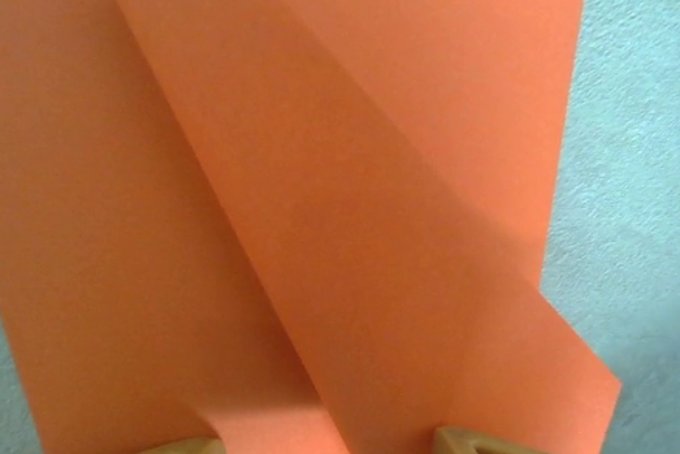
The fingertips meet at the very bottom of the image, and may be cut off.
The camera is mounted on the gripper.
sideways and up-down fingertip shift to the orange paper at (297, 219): left by 4 mm; up by 45 mm
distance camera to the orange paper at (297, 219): 77 mm
